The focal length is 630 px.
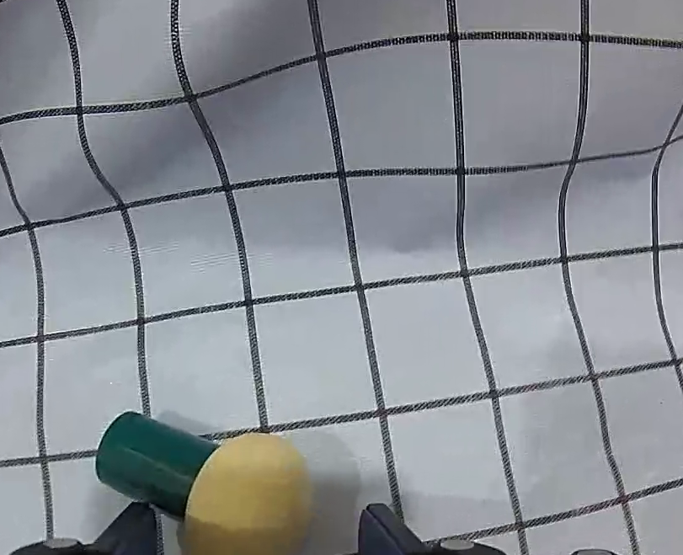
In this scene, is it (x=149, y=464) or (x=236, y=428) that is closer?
(x=149, y=464)

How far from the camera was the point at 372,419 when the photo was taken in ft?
0.583

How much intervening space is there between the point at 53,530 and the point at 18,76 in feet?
0.418

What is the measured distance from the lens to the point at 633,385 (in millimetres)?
179

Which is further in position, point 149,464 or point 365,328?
point 365,328

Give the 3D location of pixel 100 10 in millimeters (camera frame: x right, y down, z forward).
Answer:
(-48, -57, 116)

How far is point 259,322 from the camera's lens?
17.6 centimetres

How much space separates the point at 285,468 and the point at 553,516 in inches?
3.40

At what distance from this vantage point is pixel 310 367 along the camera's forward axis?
6.96 inches

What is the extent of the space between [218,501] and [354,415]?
0.057 m

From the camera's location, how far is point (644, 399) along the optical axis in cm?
17.8

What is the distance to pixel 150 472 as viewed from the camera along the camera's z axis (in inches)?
5.29

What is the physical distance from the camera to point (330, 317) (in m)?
0.176

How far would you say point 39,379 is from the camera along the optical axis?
0.572 feet

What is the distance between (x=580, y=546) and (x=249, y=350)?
11.3 centimetres

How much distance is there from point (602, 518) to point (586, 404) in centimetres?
3.5

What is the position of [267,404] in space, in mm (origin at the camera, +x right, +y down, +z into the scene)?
(-21, 36, 177)

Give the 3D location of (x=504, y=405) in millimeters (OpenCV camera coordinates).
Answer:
(49, 37, 180)

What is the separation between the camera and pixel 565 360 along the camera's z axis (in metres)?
0.179

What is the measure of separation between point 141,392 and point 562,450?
127 mm
